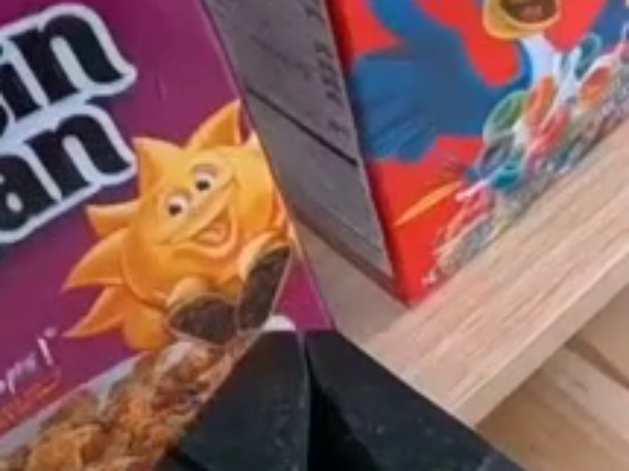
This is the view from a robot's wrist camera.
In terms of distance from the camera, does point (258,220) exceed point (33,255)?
Yes

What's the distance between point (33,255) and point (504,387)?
10 centimetres

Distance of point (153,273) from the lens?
13 centimetres

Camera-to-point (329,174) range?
16 centimetres

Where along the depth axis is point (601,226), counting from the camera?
19 centimetres

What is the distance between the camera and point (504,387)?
18 centimetres

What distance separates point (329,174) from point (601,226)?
6 centimetres

